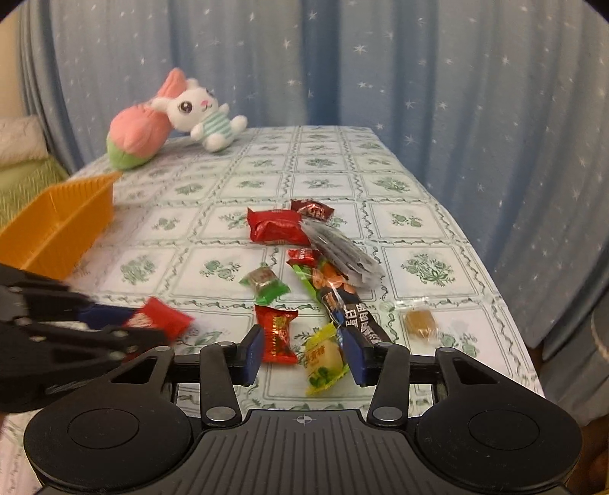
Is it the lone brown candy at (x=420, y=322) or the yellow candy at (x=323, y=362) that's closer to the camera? the yellow candy
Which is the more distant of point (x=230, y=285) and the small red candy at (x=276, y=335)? point (x=230, y=285)
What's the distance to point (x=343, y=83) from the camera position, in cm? 64.6 centimetres
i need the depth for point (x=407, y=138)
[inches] 28.2 inches
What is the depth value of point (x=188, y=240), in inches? 12.0 inches
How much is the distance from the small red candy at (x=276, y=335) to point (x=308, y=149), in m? 0.422 metres
